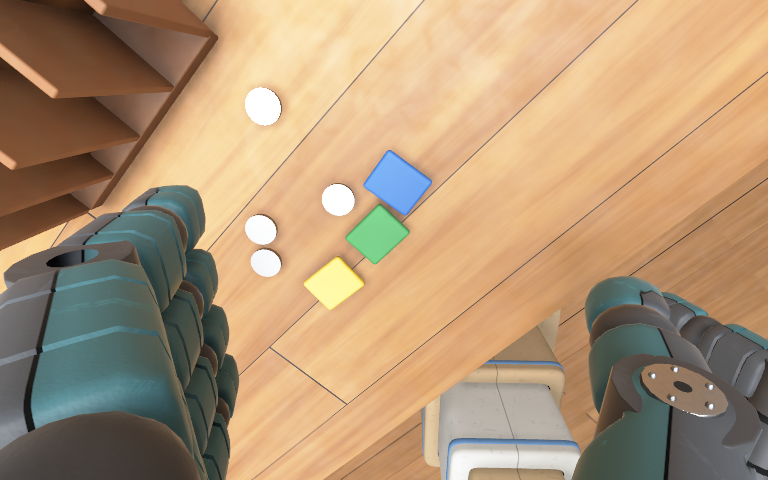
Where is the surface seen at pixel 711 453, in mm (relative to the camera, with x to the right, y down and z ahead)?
(70, 46, 83)

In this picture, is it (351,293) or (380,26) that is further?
(351,293)

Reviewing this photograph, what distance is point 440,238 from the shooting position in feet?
1.466

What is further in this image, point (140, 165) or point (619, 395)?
point (140, 165)

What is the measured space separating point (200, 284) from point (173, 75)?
311 millimetres

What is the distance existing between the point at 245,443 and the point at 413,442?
4.092 ft

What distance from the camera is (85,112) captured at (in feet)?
1.164

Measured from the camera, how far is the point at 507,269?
18.07 inches

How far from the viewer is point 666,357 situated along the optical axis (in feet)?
0.368

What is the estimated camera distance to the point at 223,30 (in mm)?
372

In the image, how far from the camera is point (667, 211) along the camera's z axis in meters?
0.425

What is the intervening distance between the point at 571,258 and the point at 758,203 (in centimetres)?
121.7

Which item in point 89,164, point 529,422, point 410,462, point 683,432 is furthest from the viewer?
point 410,462

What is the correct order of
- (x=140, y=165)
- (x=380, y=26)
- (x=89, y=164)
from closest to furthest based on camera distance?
(x=380, y=26) < (x=89, y=164) < (x=140, y=165)

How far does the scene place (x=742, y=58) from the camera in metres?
0.365

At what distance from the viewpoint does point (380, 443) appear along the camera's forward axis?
5.448ft

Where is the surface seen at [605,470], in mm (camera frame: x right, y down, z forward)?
(48, 50, 84)

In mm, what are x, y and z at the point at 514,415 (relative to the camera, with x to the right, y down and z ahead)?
(279, 375, 825)

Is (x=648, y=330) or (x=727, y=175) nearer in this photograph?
(x=648, y=330)

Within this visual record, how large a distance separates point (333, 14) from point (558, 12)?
20.9cm

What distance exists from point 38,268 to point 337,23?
13.92 inches

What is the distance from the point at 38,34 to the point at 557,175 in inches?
18.04

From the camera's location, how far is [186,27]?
313 millimetres
